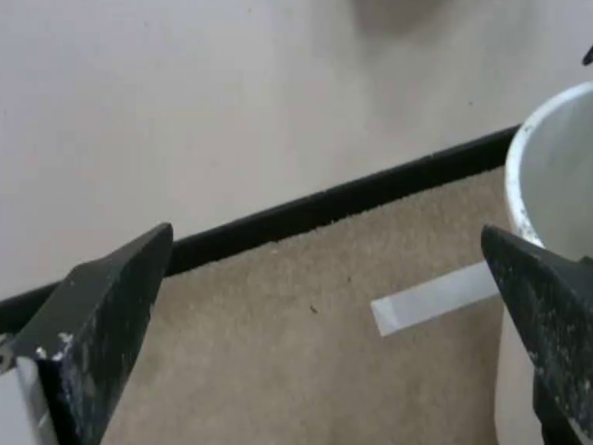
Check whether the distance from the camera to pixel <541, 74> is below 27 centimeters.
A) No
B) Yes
A
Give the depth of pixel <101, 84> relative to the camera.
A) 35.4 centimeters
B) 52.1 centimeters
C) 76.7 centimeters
B
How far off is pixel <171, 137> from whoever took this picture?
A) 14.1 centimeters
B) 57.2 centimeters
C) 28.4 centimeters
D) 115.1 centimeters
B
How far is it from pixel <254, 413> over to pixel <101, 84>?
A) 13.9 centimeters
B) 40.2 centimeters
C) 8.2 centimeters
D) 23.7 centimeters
B
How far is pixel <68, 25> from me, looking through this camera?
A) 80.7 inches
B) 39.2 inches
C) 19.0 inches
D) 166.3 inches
C
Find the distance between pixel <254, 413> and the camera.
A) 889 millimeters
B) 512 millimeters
B
